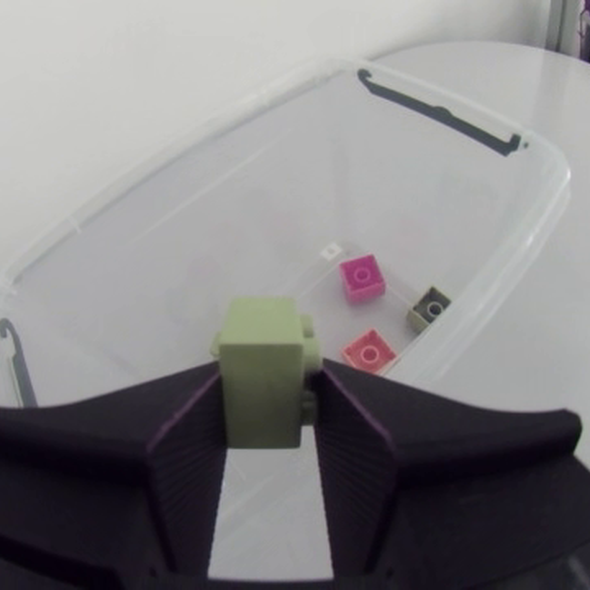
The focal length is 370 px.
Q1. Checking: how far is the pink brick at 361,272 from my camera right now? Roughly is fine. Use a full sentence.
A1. Seen from the camera, the pink brick at 361,272 lies at a depth of 12 inches.

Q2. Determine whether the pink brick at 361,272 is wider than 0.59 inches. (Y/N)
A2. Y

